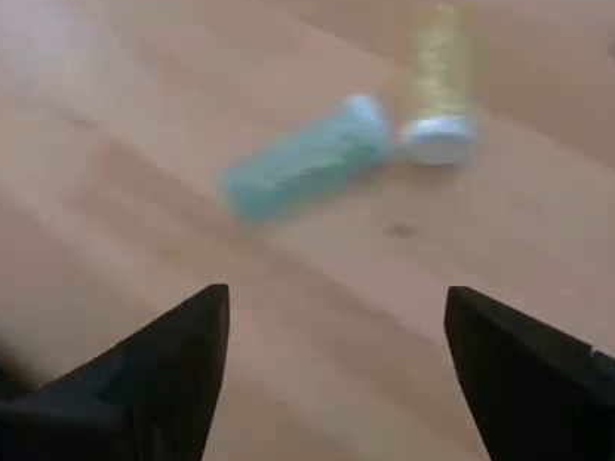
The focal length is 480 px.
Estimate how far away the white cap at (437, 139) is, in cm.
17.6
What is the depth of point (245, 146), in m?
0.209
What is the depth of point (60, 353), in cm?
19.3
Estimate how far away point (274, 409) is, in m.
0.176
